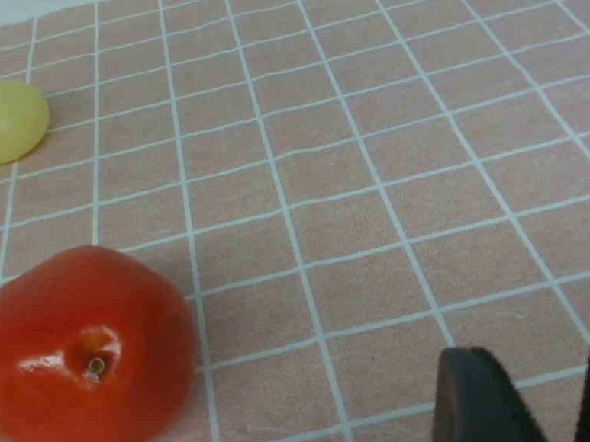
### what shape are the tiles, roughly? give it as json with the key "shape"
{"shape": "square"}

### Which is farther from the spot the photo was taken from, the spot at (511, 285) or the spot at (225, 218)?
The spot at (225, 218) sits farther back.

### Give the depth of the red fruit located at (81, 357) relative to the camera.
21.0 centimeters or so.

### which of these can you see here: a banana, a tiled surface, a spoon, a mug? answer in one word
tiles

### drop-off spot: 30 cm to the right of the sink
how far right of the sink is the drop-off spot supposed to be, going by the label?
30 cm

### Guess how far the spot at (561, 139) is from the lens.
Around 34.5 centimeters.

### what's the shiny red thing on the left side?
looks like a tomato

